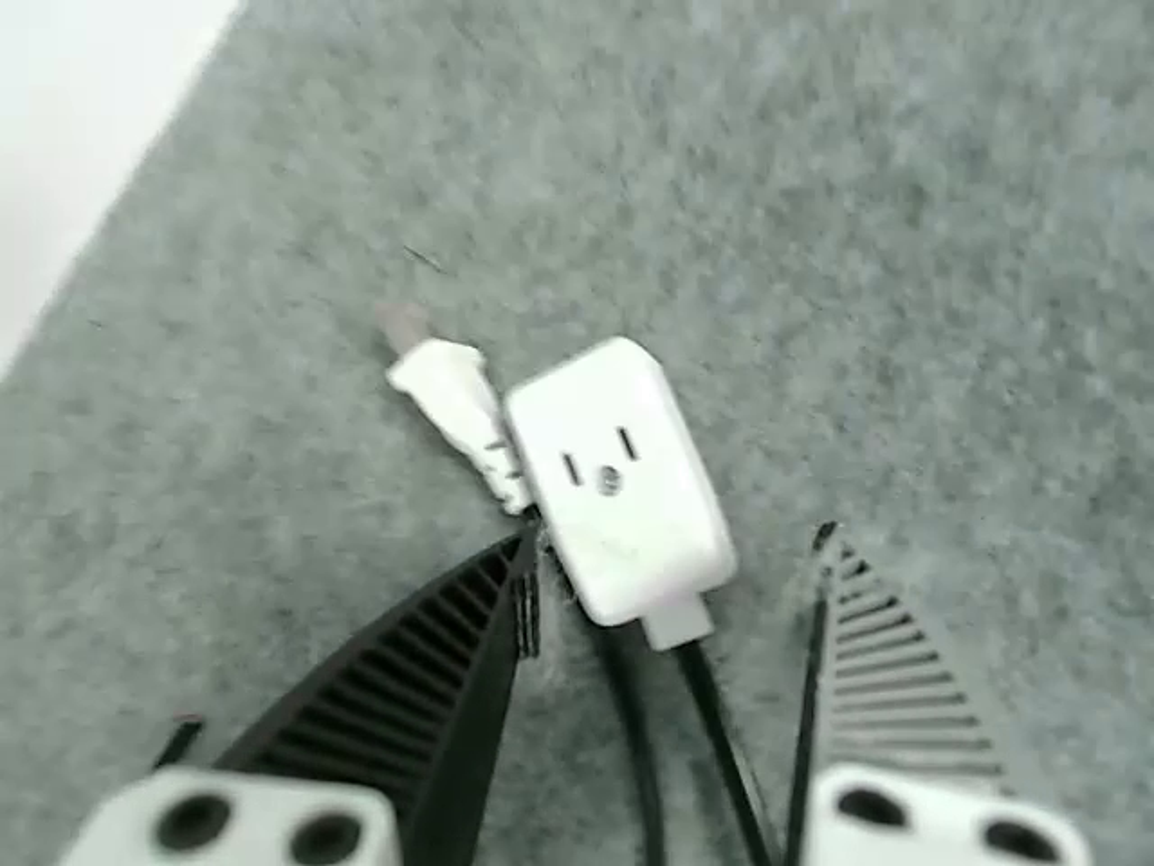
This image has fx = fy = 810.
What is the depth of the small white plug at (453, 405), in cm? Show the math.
Real size ~ 1.5 cm
Endpoints: (435, 423), (486, 377)
Size in the image = sqrt((486 - 435)**2 + (423 - 377)**2) = 69 px
Distance = focal length * real size / size in the image = 810 * 1.5 / 69 = 17.6 cm
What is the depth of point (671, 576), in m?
0.144
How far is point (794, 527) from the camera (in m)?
0.151
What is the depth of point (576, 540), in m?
0.150
